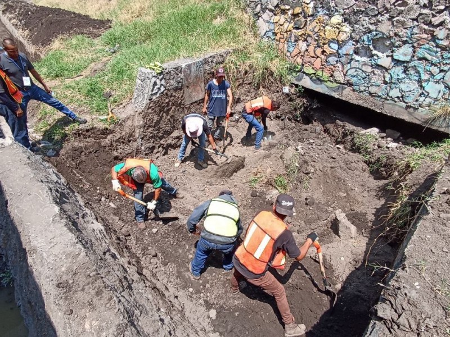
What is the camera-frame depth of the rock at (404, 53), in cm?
518.4
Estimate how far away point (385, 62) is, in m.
5.44
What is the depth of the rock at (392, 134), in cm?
587.5
